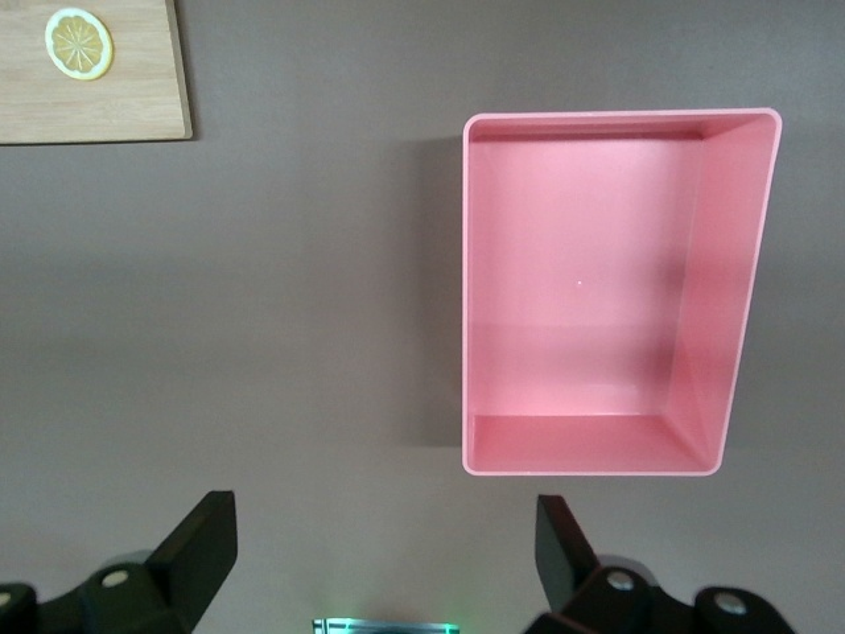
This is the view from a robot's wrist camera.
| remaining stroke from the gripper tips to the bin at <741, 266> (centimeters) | 27 |
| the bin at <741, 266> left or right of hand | right |
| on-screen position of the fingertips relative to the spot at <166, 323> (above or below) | below |
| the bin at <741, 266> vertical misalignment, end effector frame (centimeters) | up by 7 |
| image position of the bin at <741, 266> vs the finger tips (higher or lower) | higher |
